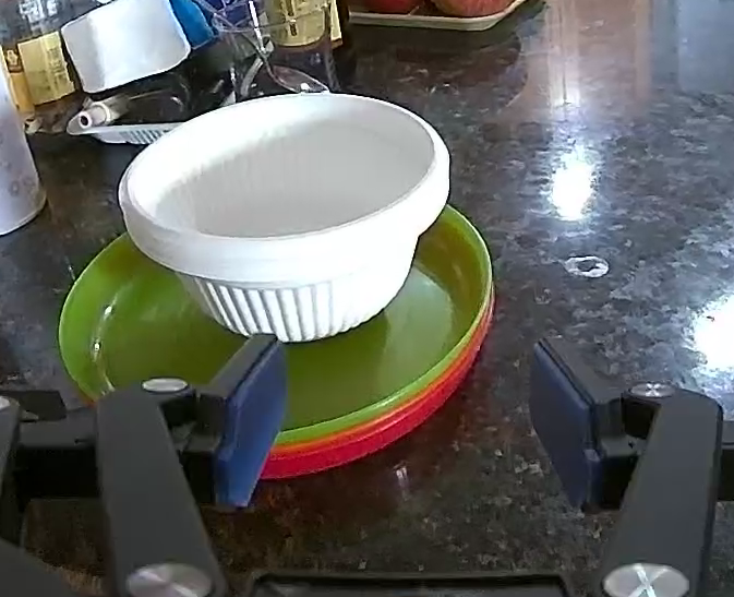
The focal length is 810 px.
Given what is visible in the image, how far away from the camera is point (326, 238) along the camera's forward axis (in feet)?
0.89

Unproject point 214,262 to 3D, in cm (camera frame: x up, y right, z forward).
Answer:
(1.2, -5.2, 27.6)

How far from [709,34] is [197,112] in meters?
0.41

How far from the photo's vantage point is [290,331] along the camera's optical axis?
1.006 feet

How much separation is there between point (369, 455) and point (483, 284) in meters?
0.09

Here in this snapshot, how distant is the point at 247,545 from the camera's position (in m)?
0.28

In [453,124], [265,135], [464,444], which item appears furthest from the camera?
[453,124]

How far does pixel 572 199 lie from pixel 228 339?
199 mm

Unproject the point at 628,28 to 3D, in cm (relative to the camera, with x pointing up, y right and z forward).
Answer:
(21.9, 21.7, 61.9)

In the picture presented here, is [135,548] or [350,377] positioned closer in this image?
[135,548]

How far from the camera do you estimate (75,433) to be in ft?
0.31

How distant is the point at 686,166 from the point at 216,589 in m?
0.43

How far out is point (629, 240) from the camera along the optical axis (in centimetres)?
38.8

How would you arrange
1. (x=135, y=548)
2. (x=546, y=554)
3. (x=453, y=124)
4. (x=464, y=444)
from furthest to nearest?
(x=453, y=124)
(x=464, y=444)
(x=546, y=554)
(x=135, y=548)

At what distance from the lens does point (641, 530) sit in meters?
0.07

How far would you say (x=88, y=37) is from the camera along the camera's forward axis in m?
0.55

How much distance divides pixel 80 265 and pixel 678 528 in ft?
1.39

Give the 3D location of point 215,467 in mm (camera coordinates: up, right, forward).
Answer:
(-21, -19, 99)

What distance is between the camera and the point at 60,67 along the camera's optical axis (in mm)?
567

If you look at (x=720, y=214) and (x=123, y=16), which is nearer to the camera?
(x=720, y=214)

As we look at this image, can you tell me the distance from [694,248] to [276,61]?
0.31 metres

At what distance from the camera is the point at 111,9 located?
20.83 inches

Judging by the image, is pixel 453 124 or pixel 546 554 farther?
pixel 453 124
